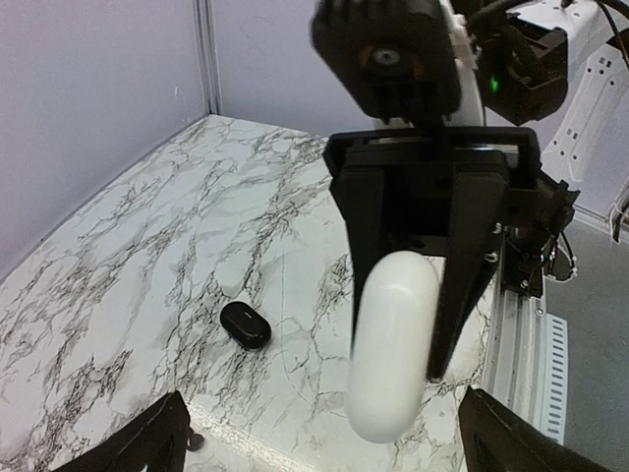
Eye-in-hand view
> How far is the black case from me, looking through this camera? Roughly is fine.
About 348 millimetres from the camera.
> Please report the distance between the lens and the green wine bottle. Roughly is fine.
This image doesn't seem to have a green wine bottle in it.
